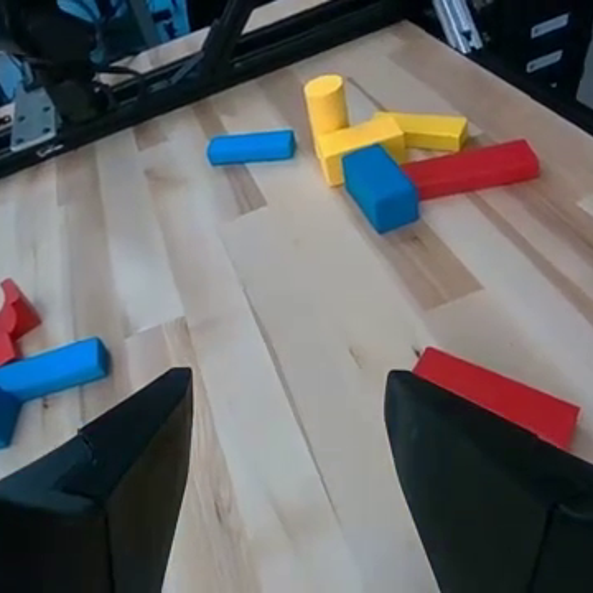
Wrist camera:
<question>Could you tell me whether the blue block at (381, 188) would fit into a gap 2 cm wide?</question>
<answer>No.</answer>
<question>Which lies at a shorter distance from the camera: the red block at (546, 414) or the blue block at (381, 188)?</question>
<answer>The red block is in front.</answer>
